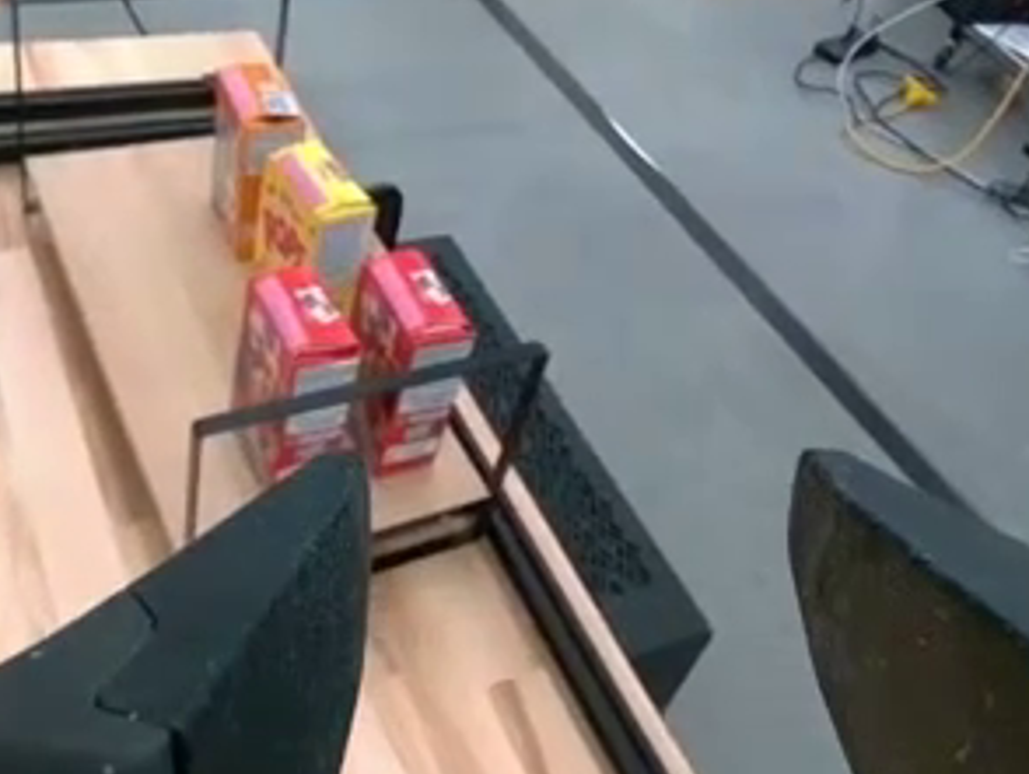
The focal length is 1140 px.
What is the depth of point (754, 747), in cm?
162.7
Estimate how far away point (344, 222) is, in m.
0.715
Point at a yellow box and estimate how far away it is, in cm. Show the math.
Pixel: (313, 225)
Edges: (262, 196), (375, 243)
Span in the image = sqrt((375 - 262)^2 + (243 - 196)^2) = 122 px
Actual span ≈ 8.2 cm
Depth = focal length * actual span / span in the image = 1140 * 8.2 / 122 = 76.6 cm
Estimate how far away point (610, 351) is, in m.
2.186
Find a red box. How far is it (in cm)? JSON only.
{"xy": [299, 341], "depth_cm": 61.5}
